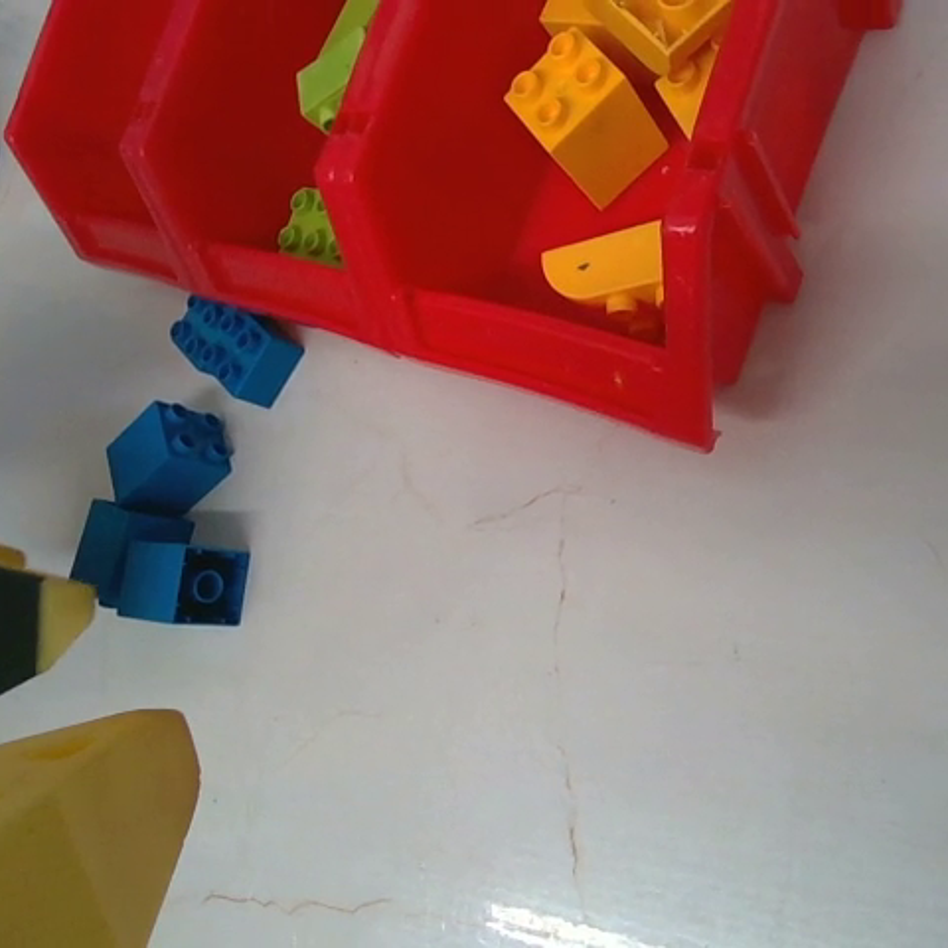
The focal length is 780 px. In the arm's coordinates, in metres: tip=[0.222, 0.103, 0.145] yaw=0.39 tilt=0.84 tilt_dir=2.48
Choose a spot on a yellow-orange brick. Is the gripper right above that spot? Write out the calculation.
Yellow-orange brick: at (575, 99)
Going straight down, the gripper lands at: (820, 705)
Offset right in the picture ≈ -0.051 m
Offset up in the picture ≈ 0.178 m
Picture right, in the arm's axes = (cos(yaw), sin(yaw)) = (cos(0.39), sin(0.39)) = (0.925, 0.380)
Picture up, in the arm's axes = (-sin(yaw), cos(yaw)) = (-0.380, 0.925)
Move = offset right × picture right + offset up × picture up = -0.051 × (0.925, 0.380) + 0.178 × (-0.380, 0.925) = (-0.115, 0.145) m
New position = tip + move = (0.222, 0.103) + (-0.115, 0.145) = (0.107, 0.248) m
Distance to move = √((-0.115)² + 0.145²) = 0.185 m
Lined up (within 0.02 m)? 0.185 ≥ 0.02, so no
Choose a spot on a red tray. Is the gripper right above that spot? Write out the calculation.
Red tray: at (447, 202)
Going straight down, the gripper lands at: (820, 705)
Offset right in the picture ≈ -0.099 m
Offset up in the picture ≈ 0.156 m
Picture right, in the arm's axes = (cos(yaw), sin(yaw)) = (cos(0.39), sin(0.39)) = (0.925, 0.380)
Picture up, in the arm's axes = (-sin(yaw), cos(yaw)) = (-0.380, 0.925)
Move = offset right × picture right + offset up × picture up = -0.099 × (0.925, 0.380) + 0.156 × (-0.380, 0.925) = (-0.151, 0.107) m
New position = tip + move = (0.222, 0.103) + (-0.151, 0.107) = (0.071, 0.210) m
Distance to move = √((-0.151)² + 0.107²) = 0.185 m
Lined up (within 0.02 m)? 0.185 ≥ 0.02, so no
